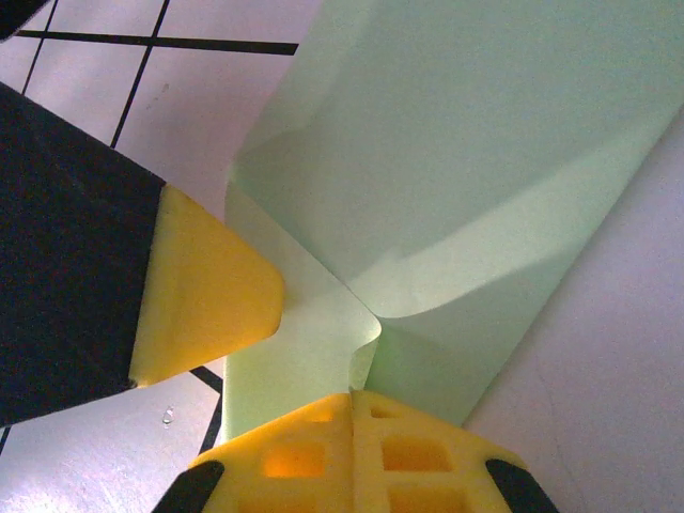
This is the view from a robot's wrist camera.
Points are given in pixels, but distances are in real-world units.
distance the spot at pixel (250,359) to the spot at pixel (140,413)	4.8cm
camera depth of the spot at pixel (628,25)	8.3cm
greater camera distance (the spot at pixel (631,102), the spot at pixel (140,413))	the spot at pixel (140,413)
